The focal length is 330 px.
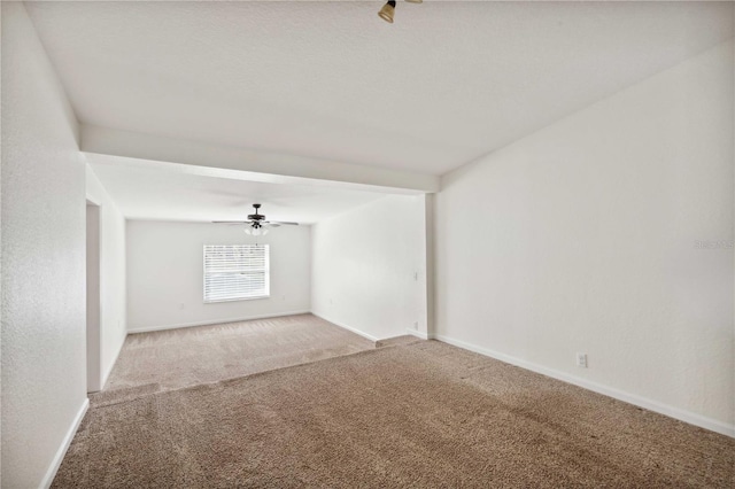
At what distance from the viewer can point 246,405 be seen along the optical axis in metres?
2.69

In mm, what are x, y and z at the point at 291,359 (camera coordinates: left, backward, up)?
(1160, -5062, -1753)

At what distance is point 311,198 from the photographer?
5.50 m

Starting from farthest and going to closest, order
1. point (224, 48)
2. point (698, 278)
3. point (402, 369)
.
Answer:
point (402, 369) → point (698, 278) → point (224, 48)

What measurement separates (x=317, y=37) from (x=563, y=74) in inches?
72.7

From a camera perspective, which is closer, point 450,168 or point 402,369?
point 402,369

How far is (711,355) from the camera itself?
2.30 m

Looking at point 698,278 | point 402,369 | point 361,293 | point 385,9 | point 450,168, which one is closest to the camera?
point 385,9

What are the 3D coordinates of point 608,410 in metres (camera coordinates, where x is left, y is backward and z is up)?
(-1.87, -2.58, -1.29)

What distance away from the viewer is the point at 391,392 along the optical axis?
2.94 m

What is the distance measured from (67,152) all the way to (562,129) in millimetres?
4003

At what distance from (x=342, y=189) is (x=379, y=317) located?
8.31 feet

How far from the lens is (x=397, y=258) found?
213 inches

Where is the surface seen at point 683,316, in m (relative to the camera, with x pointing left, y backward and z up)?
(-2.31, -2.43, -0.52)

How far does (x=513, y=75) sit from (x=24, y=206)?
3.01 metres

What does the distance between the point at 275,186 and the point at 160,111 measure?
210cm

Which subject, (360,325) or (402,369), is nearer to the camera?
(402,369)

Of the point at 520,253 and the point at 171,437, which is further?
the point at 520,253

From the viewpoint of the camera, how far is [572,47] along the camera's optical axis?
222 centimetres

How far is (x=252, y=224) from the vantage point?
609 centimetres

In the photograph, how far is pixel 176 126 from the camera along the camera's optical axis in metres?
2.76

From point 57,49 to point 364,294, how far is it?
17.6 feet

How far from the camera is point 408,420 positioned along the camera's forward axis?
2449mm
